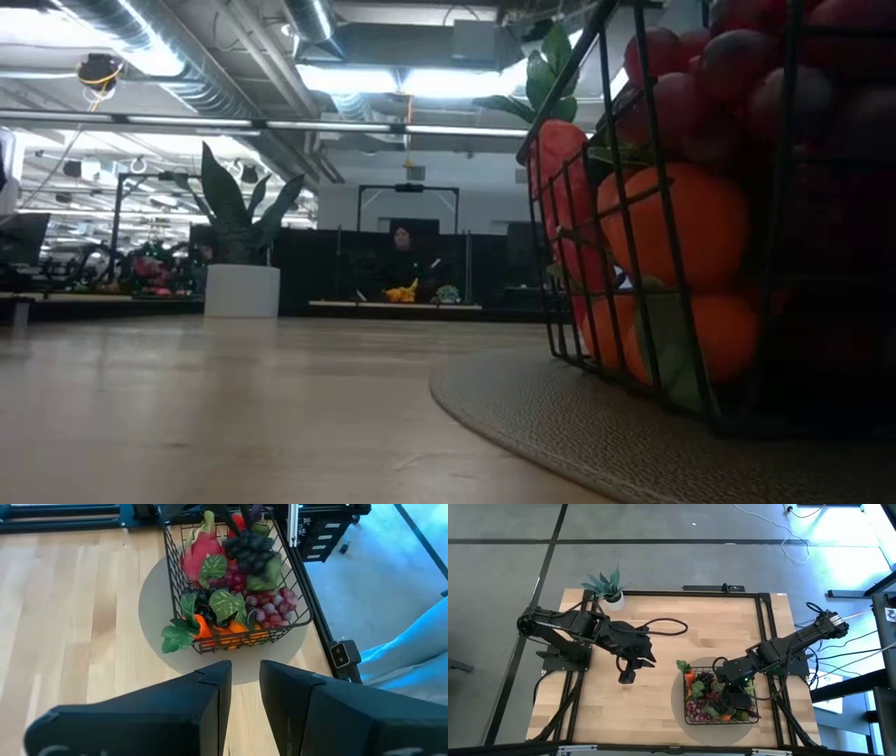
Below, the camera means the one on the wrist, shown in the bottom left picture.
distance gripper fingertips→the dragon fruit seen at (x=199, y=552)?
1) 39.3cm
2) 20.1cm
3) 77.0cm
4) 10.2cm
1
